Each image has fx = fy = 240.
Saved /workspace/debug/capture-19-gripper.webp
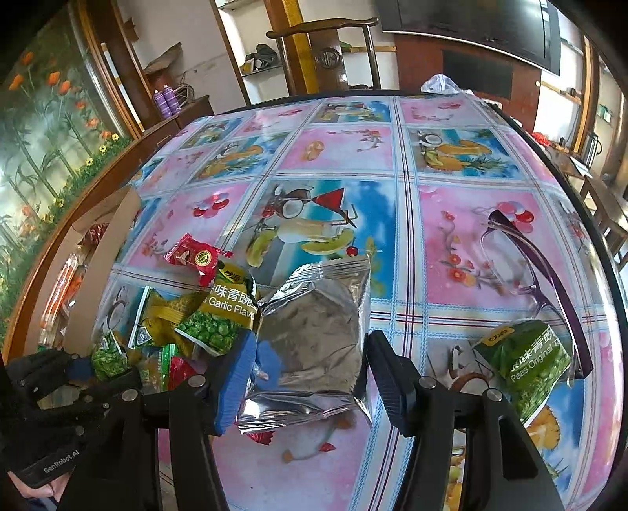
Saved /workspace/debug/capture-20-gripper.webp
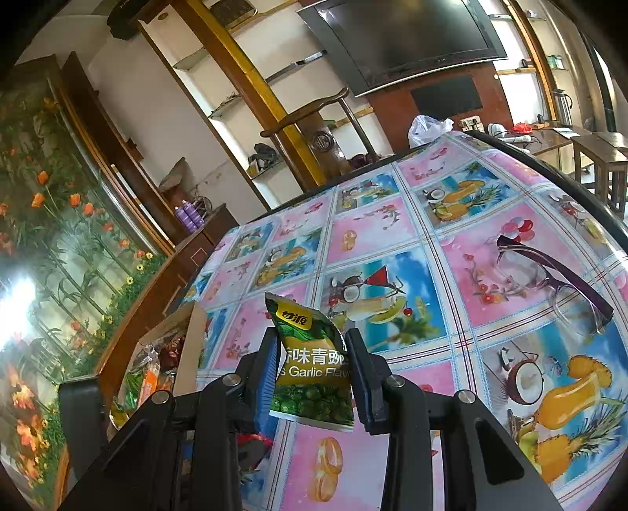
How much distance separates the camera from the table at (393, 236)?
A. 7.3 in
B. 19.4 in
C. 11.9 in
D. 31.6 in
C
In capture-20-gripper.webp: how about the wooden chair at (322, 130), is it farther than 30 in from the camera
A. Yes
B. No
A
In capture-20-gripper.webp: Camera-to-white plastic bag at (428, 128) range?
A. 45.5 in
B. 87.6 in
A
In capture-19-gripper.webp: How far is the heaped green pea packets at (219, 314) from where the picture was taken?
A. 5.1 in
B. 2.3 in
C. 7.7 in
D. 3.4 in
A
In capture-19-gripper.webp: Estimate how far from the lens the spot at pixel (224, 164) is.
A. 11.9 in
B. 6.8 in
A
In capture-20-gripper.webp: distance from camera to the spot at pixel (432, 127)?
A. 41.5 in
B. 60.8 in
A
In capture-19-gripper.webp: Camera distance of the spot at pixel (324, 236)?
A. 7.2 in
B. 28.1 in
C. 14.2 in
A
